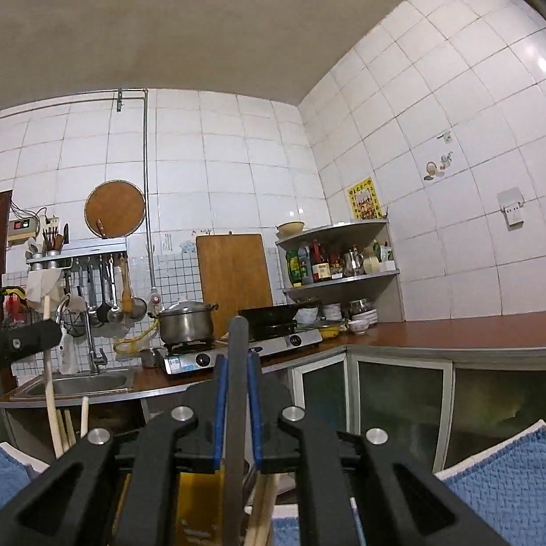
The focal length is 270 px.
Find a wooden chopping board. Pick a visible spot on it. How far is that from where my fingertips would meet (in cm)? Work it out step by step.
Where the fingertips would meet: at (237, 365), depth ≈ 12.9 cm
Wooden chopping board: at (234, 277), depth ≈ 162.7 cm
Ahead = object depth - fingertip depth = 162.7 - 12.9 = 149.8 cm
Right of the fingertips ≈ -0.5 cm
Down from the fingertips ≈ -11.2 cm
Distance = √(ahead² + right² + down²) = √(149.8² + (-0.5)² + (-11.2)²) = 150.2 cm
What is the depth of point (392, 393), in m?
0.951
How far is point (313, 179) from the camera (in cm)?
199.6
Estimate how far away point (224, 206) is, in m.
1.688
